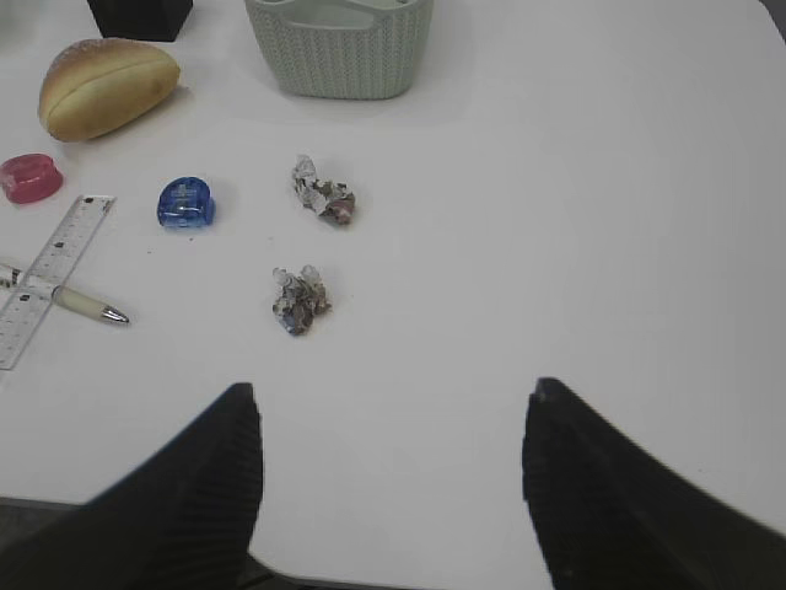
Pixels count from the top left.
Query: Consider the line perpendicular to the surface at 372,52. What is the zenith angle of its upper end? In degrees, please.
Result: 81
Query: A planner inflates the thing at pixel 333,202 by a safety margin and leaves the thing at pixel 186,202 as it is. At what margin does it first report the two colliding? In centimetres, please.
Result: 5.8
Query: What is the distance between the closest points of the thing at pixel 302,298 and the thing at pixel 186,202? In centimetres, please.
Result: 8.3
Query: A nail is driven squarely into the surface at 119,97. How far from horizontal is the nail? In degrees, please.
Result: 3
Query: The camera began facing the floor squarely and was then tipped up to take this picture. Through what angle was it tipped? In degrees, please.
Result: 35
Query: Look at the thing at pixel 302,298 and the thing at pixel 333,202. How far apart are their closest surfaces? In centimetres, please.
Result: 4.8
